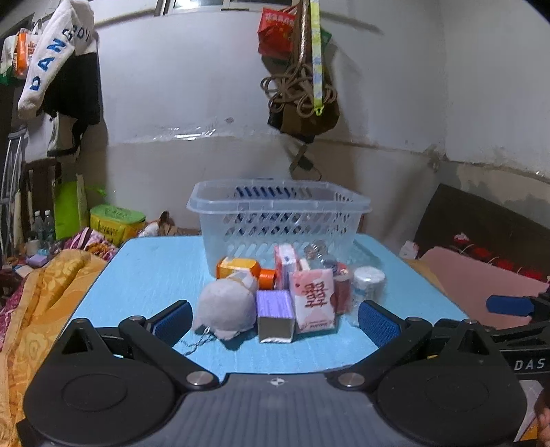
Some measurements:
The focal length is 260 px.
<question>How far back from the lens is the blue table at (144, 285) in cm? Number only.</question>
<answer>34</answer>
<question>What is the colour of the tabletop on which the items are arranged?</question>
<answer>Light blue</answer>
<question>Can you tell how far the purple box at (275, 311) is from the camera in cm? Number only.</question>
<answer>26</answer>
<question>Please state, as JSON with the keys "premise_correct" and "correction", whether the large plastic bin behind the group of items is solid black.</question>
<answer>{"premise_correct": false, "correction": "The large plastic bin is whitish and translucent, not solid black."}</answer>
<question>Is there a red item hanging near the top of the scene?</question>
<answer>Yes, a red item is hanging near the top of the scene.</answer>
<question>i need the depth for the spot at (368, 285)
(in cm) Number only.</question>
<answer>27</answer>
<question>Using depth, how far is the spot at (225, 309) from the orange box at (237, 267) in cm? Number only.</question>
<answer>8</answer>
